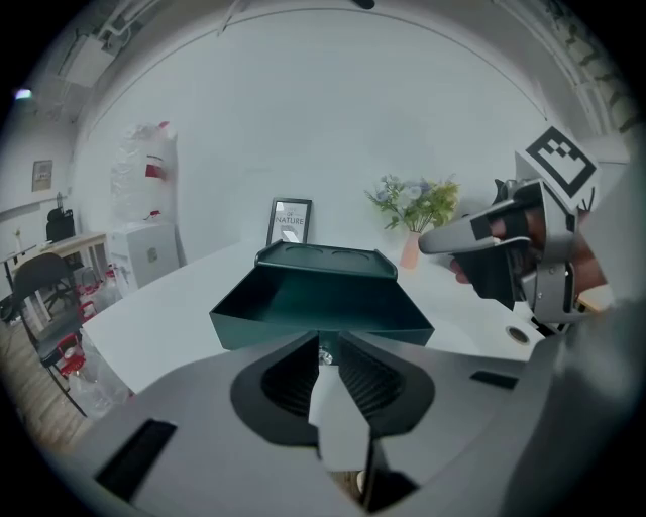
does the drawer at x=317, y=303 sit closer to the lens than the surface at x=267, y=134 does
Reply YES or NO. YES
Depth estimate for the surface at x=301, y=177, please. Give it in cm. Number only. 54
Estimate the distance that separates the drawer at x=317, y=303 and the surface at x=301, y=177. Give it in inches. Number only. 19
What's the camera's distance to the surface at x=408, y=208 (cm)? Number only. 41
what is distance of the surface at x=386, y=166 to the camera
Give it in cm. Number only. 52
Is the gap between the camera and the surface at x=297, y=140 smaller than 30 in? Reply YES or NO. YES
